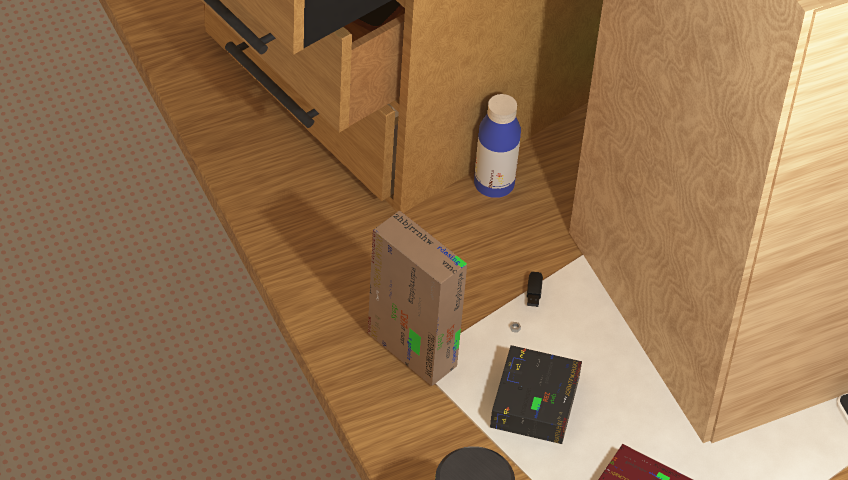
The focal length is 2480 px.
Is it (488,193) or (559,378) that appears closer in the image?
(559,378)

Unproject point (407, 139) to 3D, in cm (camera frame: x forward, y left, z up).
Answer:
(252.9, 1.7, 10.3)

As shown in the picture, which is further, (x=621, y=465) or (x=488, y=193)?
(x=488, y=193)

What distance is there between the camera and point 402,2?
2393 millimetres

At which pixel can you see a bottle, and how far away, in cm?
(498, 148), 257.9 cm

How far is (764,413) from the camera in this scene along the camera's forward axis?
2449 mm

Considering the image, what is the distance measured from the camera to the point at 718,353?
2345mm

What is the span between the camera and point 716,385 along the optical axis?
2.372 meters

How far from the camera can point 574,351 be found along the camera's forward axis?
251.1 cm

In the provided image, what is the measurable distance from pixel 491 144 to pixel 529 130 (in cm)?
12.0

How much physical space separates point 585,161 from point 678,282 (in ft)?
0.631

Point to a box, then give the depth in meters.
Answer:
(535, 394), 2.437 meters

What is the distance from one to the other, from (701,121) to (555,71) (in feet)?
1.439

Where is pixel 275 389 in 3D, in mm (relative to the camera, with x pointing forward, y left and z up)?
(3550, 213, -214)

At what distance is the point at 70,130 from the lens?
3845 millimetres

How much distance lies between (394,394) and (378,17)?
1.297ft

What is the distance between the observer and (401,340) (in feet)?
8.095

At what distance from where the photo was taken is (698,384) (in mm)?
2412

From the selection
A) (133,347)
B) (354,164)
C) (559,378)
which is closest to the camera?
(559,378)
